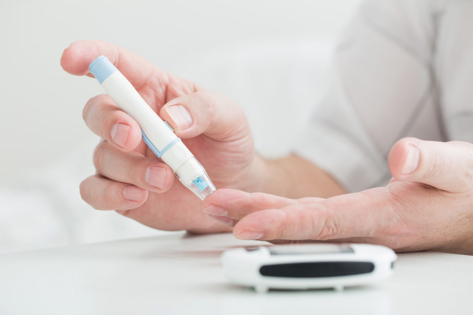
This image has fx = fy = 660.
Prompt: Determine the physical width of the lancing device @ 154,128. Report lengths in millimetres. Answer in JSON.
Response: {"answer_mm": 15}

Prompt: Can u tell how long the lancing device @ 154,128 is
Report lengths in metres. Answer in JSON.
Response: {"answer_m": 0.109}

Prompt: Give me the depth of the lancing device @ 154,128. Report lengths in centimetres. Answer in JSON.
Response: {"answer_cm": 40.1}

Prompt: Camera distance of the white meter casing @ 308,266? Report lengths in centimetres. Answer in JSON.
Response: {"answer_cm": 30.3}

